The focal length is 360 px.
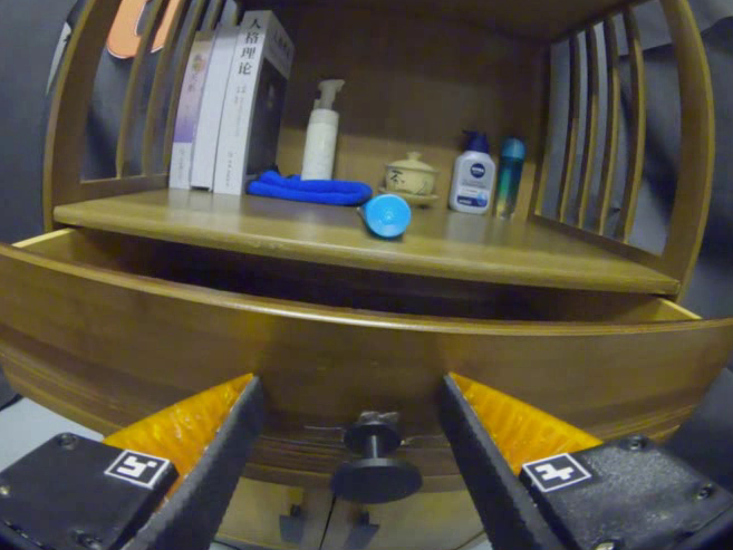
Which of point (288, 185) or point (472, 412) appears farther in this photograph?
point (288, 185)

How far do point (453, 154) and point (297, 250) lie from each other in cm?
41.3

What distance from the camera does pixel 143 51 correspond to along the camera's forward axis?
0.237 m

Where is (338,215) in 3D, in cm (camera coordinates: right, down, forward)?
(-2.6, -6.2, 32.5)

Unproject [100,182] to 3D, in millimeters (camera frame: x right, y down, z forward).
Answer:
(-249, -91, 256)

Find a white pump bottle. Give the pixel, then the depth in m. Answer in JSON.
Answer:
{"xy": [320, 132], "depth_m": 0.461}

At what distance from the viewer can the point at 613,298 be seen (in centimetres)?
27.4

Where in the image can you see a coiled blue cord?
(308,189)

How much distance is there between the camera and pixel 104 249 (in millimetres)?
239

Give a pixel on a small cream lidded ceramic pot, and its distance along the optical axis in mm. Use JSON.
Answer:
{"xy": [412, 176], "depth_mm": 458}

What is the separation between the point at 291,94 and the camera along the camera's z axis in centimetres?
48.3

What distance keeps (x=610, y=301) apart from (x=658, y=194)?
0.721 m

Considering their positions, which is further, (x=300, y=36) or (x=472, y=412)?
(x=300, y=36)

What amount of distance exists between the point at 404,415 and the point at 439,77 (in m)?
0.542

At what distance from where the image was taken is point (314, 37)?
0.444m

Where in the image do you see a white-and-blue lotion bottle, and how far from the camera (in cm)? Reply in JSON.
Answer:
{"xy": [473, 174], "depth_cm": 49.8}

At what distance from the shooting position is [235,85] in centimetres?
33.6

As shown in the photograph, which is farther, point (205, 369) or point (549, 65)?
point (549, 65)

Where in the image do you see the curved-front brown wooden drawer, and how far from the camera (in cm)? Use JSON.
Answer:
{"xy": [353, 358], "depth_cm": 14.3}

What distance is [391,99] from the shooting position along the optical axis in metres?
0.490

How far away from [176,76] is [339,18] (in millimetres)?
296

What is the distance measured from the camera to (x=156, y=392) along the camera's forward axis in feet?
0.498
